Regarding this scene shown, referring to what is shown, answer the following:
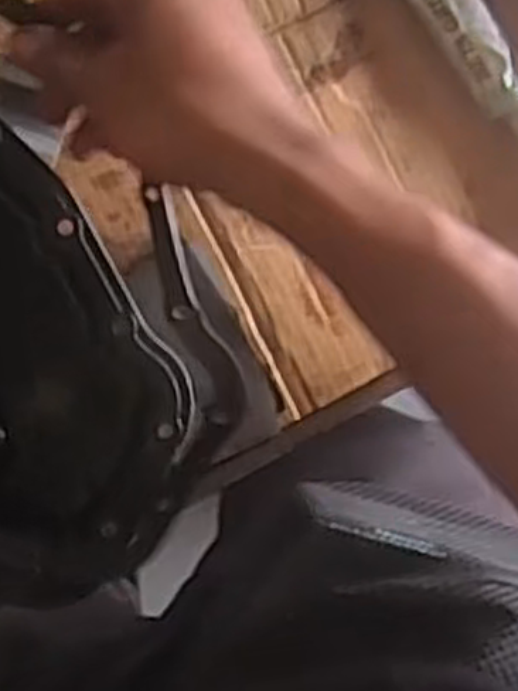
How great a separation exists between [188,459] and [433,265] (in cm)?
17.9

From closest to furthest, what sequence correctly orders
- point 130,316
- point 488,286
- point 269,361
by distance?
point 488,286 → point 130,316 → point 269,361

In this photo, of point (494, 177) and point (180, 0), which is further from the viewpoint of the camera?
point (494, 177)

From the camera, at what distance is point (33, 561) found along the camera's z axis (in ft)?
1.635

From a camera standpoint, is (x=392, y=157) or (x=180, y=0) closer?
(x=180, y=0)

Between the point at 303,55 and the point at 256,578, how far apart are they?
11.00 inches

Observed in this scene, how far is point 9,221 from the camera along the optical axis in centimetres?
52.6

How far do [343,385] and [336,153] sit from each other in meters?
0.219

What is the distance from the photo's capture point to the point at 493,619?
1.477ft

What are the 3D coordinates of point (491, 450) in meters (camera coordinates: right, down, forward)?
(0.083, 0.038, 0.395)

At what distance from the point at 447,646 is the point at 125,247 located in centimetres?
26.0

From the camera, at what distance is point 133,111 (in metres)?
0.406

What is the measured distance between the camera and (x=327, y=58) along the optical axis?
58.5cm

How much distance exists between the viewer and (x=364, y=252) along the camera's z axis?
1.278 ft

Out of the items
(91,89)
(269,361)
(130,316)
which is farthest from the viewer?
(269,361)

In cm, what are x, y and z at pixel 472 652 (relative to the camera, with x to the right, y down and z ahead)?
(8.5, 12.4, 44.4)

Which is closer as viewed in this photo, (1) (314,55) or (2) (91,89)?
(2) (91,89)

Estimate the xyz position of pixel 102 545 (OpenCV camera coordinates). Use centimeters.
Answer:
(-7.5, 9.6, 50.6)

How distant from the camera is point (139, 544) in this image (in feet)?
1.651

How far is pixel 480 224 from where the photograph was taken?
623mm

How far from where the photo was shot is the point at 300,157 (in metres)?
0.386

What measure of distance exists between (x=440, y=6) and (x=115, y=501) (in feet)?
1.027

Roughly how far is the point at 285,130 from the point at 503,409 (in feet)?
0.413
